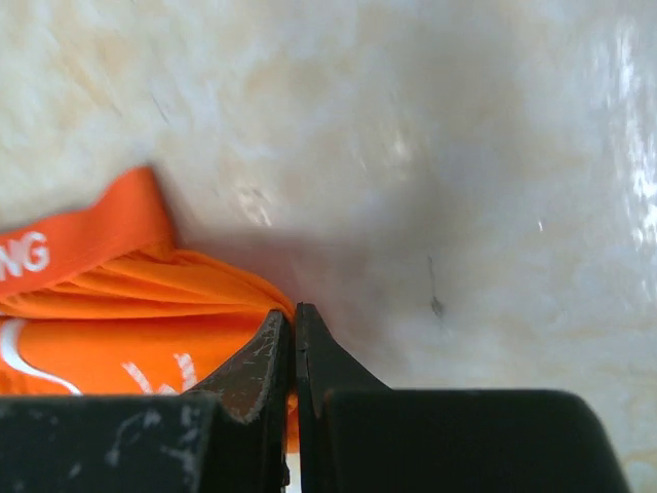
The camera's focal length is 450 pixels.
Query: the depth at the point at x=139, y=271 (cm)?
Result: 17.7 cm
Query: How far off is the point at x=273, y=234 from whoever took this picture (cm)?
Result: 16.5 cm
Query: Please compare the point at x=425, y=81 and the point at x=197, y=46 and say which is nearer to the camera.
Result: the point at x=425, y=81
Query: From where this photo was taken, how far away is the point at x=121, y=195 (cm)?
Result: 17.8 cm
